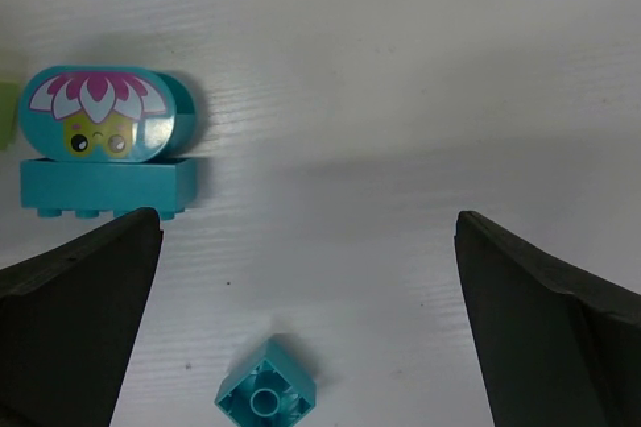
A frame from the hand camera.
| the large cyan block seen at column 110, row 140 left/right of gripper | left |
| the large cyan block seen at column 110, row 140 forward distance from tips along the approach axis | 0.054 m |
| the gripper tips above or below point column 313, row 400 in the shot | above |
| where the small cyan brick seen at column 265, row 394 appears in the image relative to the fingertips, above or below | below |
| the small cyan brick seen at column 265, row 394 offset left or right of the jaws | 0.021 m to the left |
